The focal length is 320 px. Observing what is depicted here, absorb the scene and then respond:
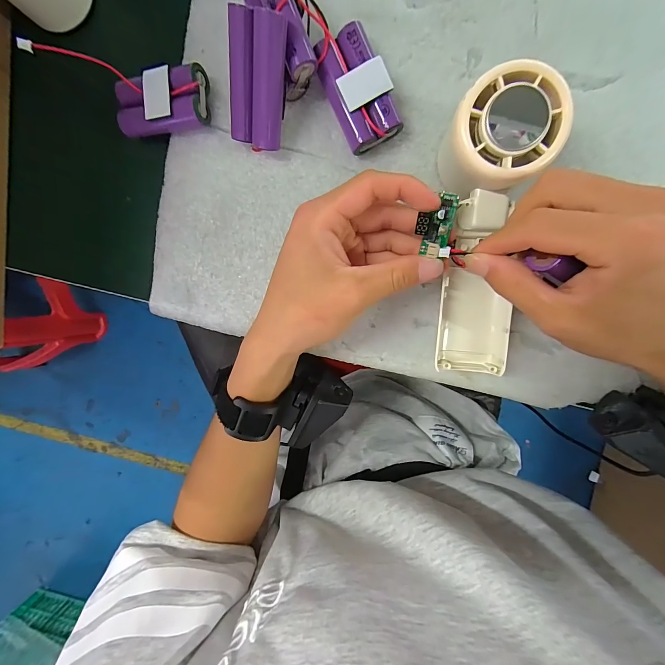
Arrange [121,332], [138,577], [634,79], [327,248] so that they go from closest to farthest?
[327,248] < [634,79] < [138,577] < [121,332]

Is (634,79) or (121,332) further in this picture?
(121,332)

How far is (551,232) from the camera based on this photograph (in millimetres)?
149

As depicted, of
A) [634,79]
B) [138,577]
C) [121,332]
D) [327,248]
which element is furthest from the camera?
[121,332]

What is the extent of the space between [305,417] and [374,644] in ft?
0.427

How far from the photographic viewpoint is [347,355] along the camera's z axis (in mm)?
242

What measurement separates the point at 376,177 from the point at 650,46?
19.4 centimetres

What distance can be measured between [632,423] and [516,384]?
64 millimetres

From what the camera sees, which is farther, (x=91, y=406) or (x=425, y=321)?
(x=91, y=406)

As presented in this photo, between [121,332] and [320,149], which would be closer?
[320,149]

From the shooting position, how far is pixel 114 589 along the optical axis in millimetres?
231

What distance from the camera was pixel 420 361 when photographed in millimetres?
235

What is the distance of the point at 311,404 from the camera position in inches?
9.13

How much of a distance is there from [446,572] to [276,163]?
297 millimetres

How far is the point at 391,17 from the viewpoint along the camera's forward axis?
0.686 feet

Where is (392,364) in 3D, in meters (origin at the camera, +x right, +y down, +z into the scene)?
(0.044, 0.024, 0.237)

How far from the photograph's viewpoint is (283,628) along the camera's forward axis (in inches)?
7.14

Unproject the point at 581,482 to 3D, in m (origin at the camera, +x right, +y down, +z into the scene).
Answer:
(0.733, 0.440, 0.953)

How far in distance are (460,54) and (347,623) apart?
1.139 feet

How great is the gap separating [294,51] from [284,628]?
329 millimetres

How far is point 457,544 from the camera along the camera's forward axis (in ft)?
0.677

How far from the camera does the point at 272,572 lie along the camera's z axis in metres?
0.236

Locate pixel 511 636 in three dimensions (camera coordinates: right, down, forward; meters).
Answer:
(0.095, 0.161, 0.172)
